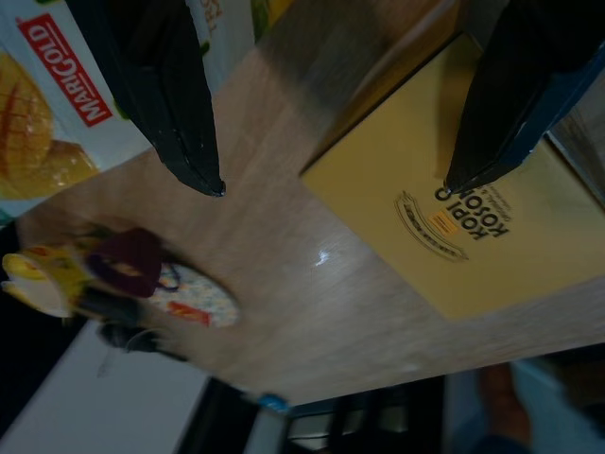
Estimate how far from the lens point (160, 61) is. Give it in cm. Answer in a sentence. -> Relative to the camera, point (160, 61) sits at a depth of 6.4 cm.
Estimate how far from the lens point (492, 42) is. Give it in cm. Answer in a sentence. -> Relative to the camera, point (492, 42) sits at a depth of 8.4 cm.
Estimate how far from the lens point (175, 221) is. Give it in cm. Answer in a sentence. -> Relative to the camera, point (175, 221) sits at a depth of 42.8 cm.
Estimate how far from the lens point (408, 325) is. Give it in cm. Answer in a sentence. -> Relative to the camera, point (408, 325) sits at a depth of 45.3 cm.
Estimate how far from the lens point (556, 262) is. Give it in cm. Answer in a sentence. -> Relative to the camera, point (556, 262) sits at a depth of 12.4 cm.
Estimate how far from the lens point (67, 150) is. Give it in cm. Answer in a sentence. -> Relative to the camera, point (67, 150) sits at a depth of 10.8 cm.
